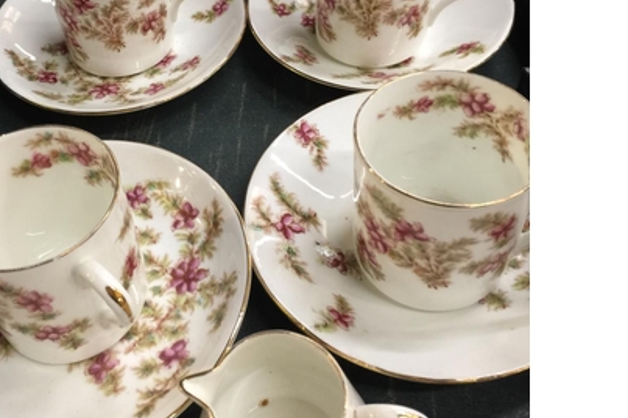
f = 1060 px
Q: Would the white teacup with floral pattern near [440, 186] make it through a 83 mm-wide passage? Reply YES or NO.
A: YES
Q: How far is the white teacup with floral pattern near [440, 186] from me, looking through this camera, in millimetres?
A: 378 mm, roughly.
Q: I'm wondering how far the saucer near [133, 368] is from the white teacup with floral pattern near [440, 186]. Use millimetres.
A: Somewhere around 125 mm.
